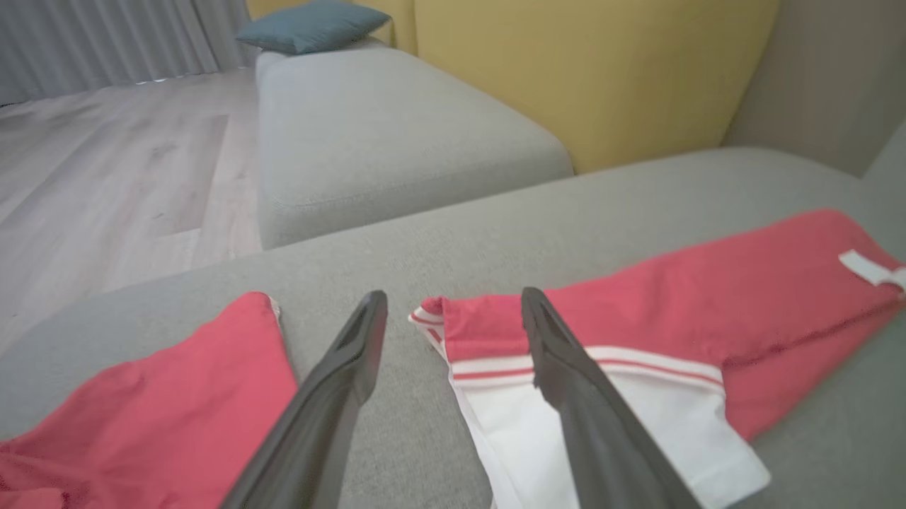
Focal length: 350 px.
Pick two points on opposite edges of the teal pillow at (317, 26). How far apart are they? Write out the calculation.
Physical span ≈ 64.0 cm
Edges: (237, 35), (391, 18)
Span in the image = √((391 − 237)² + (35 − 18)²) = 155 px
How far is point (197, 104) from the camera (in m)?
2.05
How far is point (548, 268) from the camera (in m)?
0.31
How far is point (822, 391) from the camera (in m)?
0.22
